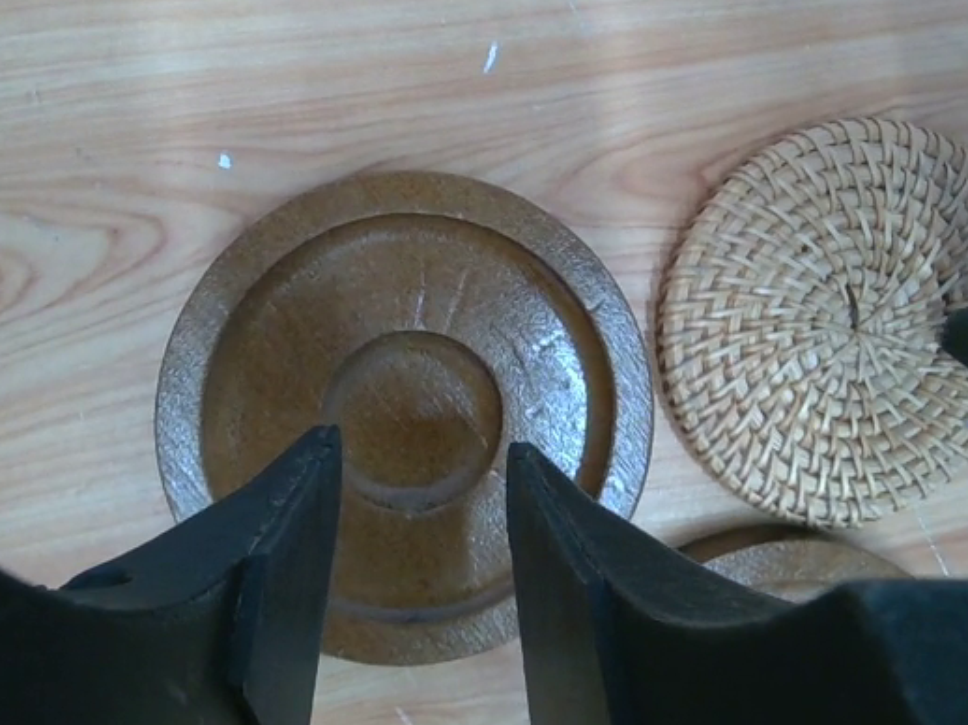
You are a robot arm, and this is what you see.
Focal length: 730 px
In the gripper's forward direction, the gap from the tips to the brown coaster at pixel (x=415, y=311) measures 1.2 in.
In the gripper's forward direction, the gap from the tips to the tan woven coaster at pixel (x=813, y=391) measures 1.2 in.
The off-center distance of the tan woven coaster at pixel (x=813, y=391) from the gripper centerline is 3.8 in right.
